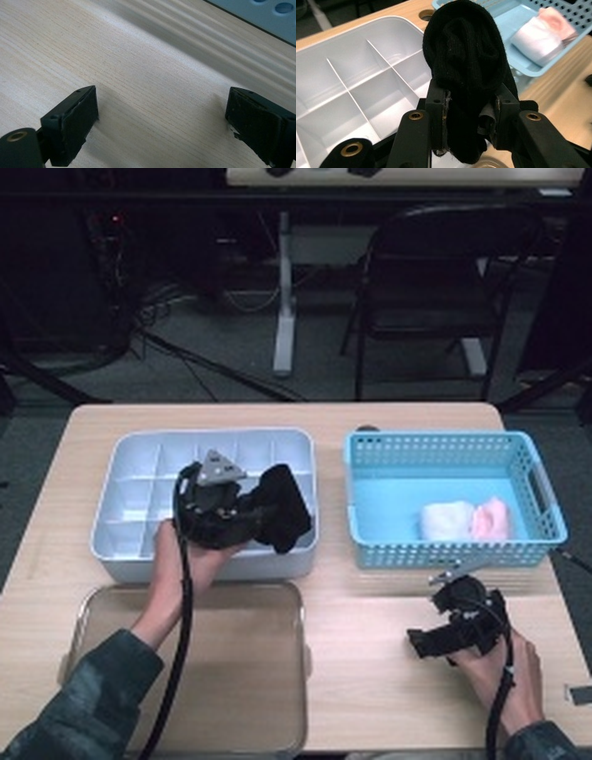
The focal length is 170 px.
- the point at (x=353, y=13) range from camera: 131.4 cm
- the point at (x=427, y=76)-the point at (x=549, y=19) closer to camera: the point at (x=427, y=76)
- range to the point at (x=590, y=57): 33.8 cm
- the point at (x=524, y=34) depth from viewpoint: 30.5 cm
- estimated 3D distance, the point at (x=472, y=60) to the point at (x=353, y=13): 152.0 cm
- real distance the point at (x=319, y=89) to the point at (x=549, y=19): 43.5 cm
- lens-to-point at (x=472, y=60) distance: 7.8 cm
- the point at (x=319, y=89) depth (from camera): 26.1 cm
